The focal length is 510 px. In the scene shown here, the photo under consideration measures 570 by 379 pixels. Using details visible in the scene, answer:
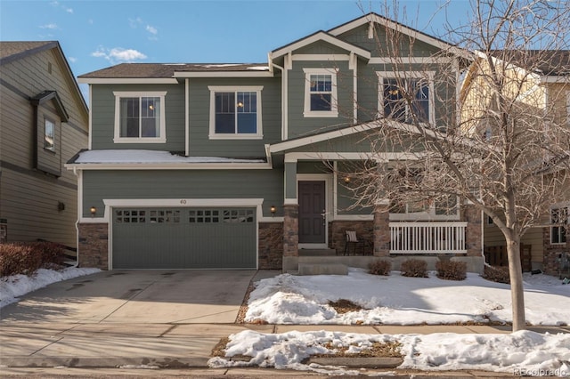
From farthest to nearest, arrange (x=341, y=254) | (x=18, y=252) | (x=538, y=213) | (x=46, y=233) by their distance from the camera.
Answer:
(x=46, y=233) > (x=341, y=254) > (x=18, y=252) > (x=538, y=213)

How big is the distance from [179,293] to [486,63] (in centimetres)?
881

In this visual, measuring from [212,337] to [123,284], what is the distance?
20.3 ft

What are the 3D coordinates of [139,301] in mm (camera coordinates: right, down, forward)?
(-3454, 2651, 12133)

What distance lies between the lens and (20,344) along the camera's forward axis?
27.5 feet

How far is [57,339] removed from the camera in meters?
8.77

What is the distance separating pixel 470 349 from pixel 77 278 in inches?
467

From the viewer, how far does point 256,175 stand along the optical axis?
17.6 m

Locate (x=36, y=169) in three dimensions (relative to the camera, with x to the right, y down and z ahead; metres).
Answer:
(-9.98, -0.81, 20.58)

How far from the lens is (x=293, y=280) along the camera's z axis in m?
13.2

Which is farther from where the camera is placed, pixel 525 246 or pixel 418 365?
pixel 525 246

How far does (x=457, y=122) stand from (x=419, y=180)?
4.23ft

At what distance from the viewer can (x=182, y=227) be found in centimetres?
1759

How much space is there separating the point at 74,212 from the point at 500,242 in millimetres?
19385

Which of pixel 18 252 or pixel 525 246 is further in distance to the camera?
pixel 525 246

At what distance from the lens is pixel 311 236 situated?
17.6m

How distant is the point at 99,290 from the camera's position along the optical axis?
527 inches

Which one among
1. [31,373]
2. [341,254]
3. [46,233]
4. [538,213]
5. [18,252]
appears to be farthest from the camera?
[46,233]

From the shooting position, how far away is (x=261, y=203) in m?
17.6

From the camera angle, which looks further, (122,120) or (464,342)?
(122,120)

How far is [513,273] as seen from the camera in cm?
834

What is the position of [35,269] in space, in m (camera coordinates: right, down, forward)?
(-6.88, 2.19, 14.08)

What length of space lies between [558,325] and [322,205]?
8749mm
